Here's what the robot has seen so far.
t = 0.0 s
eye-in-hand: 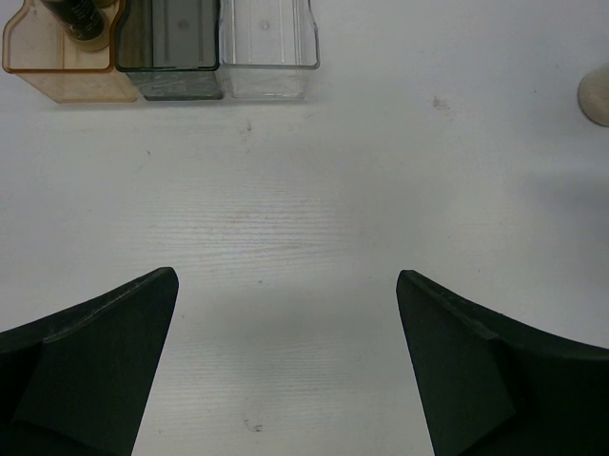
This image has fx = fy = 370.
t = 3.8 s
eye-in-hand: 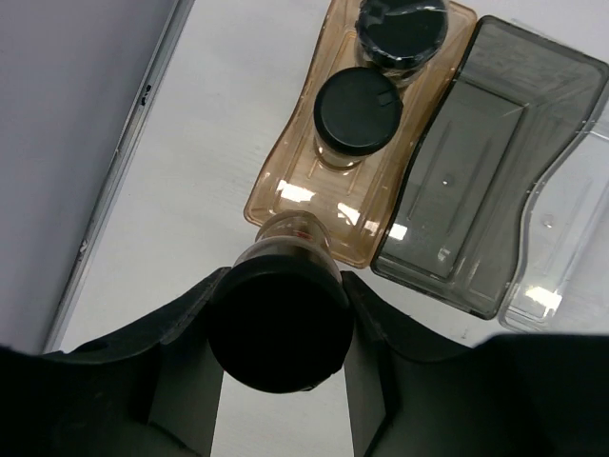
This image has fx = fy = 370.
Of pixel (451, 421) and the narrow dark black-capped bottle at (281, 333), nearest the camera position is pixel (451, 421).
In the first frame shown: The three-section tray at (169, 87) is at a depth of 0.32m.
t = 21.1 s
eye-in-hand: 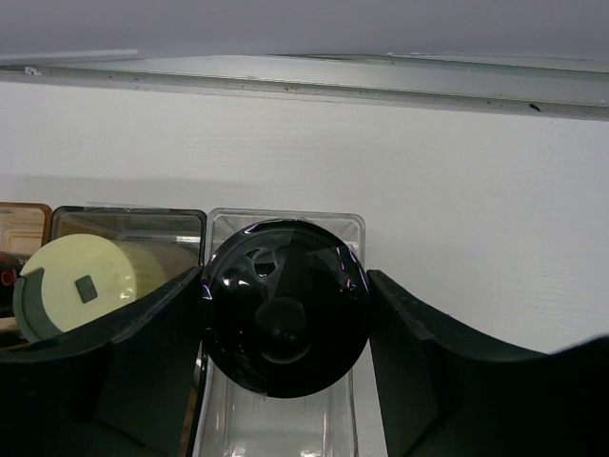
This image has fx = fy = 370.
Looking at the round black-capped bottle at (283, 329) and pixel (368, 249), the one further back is pixel (368, 249).
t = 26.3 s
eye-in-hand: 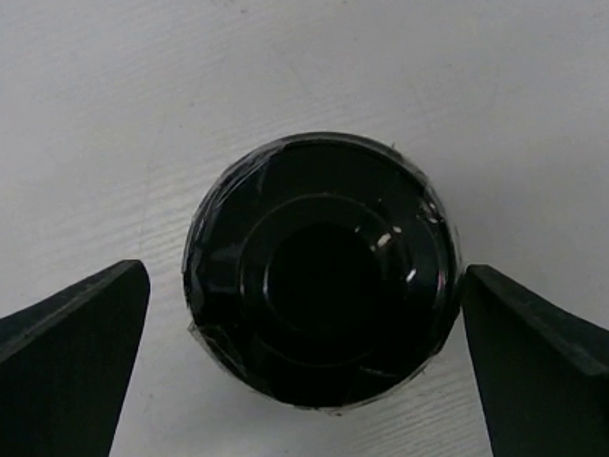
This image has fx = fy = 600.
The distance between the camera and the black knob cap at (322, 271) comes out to 0.11m.
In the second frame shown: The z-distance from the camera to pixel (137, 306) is 0.29m.
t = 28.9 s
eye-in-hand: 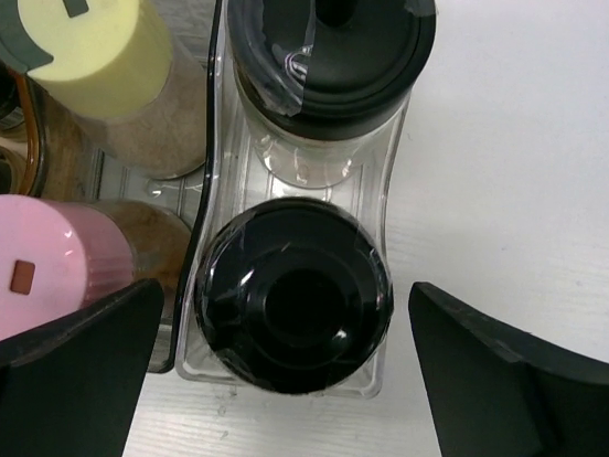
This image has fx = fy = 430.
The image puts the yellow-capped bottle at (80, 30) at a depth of 0.13m.
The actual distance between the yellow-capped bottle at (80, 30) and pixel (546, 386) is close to 0.15m.
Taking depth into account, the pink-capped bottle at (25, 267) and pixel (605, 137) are 0.28m apart.
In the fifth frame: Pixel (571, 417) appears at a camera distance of 0.06m.
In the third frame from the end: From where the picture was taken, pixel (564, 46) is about 0.25m away.
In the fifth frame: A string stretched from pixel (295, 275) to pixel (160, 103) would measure 0.09m.
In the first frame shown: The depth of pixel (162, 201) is 0.34m.
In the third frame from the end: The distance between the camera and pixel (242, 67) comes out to 0.28m.
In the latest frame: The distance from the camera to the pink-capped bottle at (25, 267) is 0.12m.
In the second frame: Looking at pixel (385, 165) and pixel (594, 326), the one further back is pixel (594, 326).
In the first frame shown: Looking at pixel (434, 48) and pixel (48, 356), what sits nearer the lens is pixel (48, 356).
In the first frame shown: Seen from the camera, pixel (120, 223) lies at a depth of 0.33m.
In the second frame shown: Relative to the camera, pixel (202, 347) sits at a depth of 0.10m.
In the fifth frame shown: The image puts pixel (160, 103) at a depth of 0.16m.
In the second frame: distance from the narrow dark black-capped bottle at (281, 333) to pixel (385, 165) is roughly 0.15m
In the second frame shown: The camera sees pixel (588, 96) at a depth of 0.21m.
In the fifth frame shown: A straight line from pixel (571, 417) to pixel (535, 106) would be 0.22m long.
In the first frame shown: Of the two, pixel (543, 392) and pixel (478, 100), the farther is pixel (478, 100).
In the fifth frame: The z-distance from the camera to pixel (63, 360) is 0.09m.
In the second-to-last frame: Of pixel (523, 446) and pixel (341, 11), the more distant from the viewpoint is pixel (341, 11).
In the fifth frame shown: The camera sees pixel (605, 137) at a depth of 0.24m.
